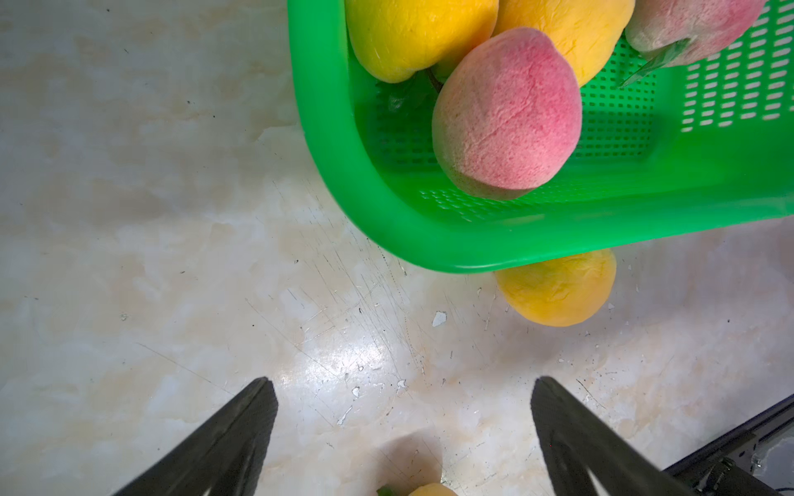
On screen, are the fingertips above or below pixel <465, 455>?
above
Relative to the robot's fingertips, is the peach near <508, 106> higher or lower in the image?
higher
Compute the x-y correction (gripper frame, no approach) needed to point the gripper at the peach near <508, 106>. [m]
0.045 m right; 0.082 m up
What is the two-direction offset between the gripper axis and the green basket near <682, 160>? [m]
0.265 m right; 0.033 m up
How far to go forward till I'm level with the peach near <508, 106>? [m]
0.063 m
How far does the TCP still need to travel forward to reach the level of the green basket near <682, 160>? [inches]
7.8 in
